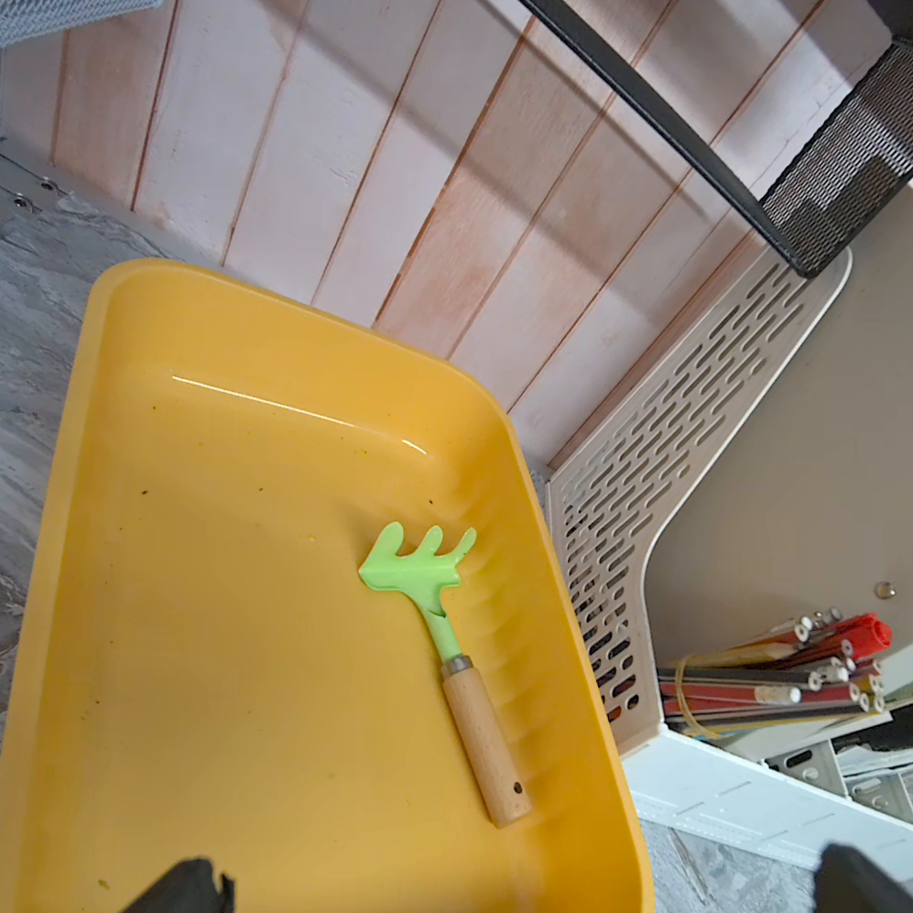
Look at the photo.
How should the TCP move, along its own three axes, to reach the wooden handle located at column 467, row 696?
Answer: Move 2.7 centimeters to the left, 14.5 centimeters down and 20.5 centimeters forward.
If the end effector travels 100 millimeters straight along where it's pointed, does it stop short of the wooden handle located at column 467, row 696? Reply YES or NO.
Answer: YES
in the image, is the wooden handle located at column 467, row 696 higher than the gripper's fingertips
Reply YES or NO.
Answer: YES.
